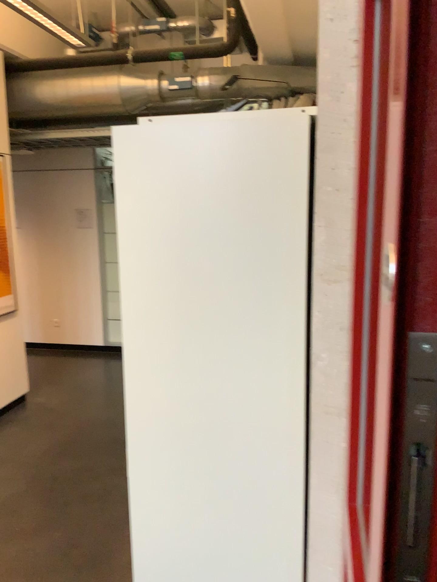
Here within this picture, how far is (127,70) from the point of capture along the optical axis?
158 inches

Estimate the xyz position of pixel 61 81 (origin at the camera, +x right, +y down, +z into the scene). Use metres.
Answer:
(-1.31, -1.71, 4.08)

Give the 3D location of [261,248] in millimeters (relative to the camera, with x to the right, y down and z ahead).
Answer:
(110, -92, 1212)

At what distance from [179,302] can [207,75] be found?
129 inches

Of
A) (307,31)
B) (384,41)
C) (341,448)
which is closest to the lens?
(384,41)

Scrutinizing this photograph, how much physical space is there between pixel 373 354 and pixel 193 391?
595mm

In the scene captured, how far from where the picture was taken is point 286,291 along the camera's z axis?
3.98 ft

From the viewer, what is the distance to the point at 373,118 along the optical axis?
85 cm

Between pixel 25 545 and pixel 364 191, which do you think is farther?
pixel 25 545

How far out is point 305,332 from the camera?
119 cm

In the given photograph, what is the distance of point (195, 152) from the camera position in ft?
3.97

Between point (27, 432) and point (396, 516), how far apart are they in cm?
370

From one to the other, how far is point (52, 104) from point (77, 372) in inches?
101

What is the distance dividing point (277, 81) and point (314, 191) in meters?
3.63

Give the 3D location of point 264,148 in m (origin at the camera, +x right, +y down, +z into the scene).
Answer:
(0.11, -0.33, 1.17)

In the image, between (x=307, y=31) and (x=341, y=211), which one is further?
(x=307, y=31)

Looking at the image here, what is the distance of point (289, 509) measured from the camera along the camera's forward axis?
1.29 metres

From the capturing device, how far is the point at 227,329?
4.15 ft

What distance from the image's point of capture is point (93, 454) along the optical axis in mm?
3365

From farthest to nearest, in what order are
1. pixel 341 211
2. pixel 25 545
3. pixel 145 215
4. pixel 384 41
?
pixel 25 545 > pixel 145 215 > pixel 341 211 > pixel 384 41

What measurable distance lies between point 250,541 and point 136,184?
1.02m

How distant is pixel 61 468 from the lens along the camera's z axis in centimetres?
319

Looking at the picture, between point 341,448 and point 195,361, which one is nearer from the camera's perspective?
point 341,448
